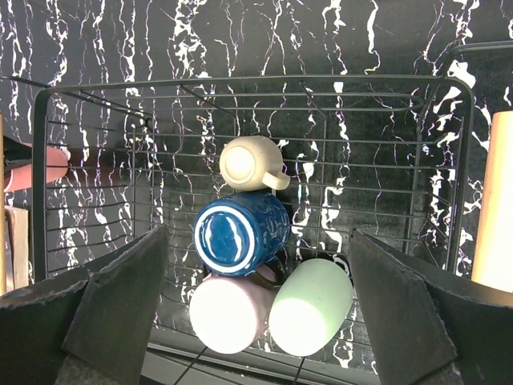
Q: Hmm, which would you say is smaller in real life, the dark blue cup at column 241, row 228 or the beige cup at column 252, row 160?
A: The beige cup
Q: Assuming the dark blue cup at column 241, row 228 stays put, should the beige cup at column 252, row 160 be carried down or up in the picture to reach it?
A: Down
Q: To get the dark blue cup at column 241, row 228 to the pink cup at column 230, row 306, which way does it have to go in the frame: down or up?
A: Down
